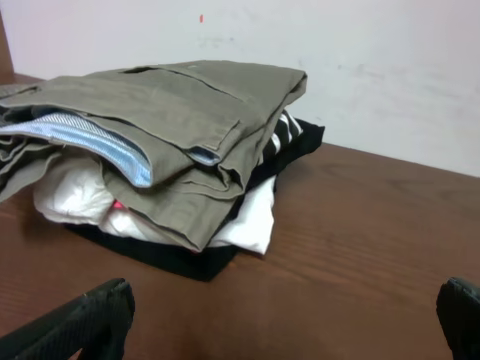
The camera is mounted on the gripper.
Which way, and how far, should the hand shift sideways to be centered on the cloth at 204,105 (inches)?
2.8 in left
What distance is the cloth at 204,105 from the camera at (inches)?
approximately 10.6 in
